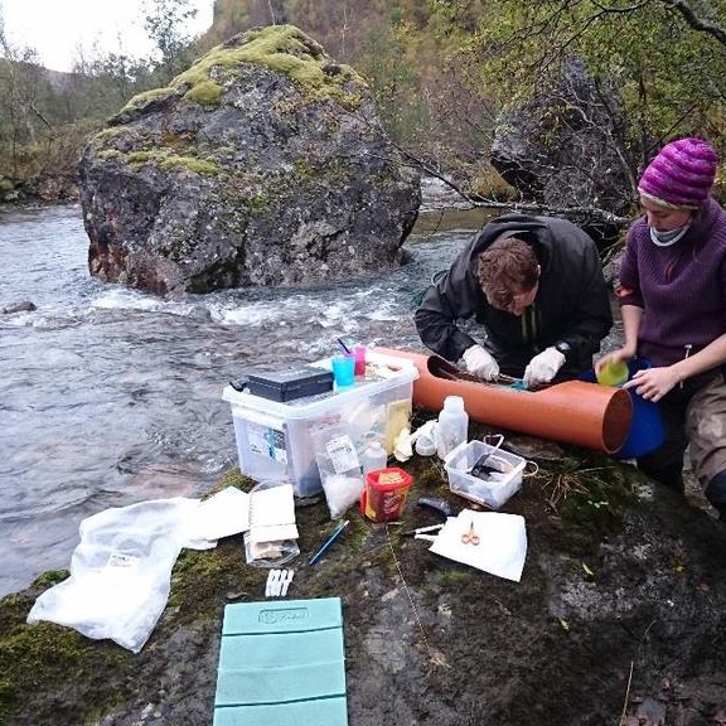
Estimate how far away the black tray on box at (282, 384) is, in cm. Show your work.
Opposite edges: (247, 389), (333, 378)
True size: about 37.4 cm
Size in pixels = sqrt((333 - 247)^2 + (389 - 378)^2) = 87 px
Focal length: about 710 px
Distance from the camera = focal length * true size / size in pixels = 710 * 37.4 / 87 = 305.2 cm
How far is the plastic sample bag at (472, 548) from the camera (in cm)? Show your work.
Opposite edges: (433, 537), (524, 565)
True size: about 37.0 cm
Size in pixels = sqrt((524 - 433)^2 + (565 - 537)^2) = 95 px
Distance from the camera = focal length * true size / size in pixels = 710 * 37.0 / 95 = 276.5 cm
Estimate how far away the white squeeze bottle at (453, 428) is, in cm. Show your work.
Opposite edges: (446, 396), (446, 459)
True size: about 29.6 cm
Size in pixels = 459 - 396 = 63 px
Distance from the camera = focal length * true size / size in pixels = 710 * 29.6 / 63 = 333.6 cm
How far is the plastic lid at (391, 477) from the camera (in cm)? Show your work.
Opposite edges: (365, 480), (412, 476)
True size: about 19.2 cm
Size in pixels = sqrt((412 - 365)^2 + (480 - 476)^2) = 47 px
Distance from the camera = focal length * true size / size in pixels = 710 * 19.2 / 47 = 290.0 cm
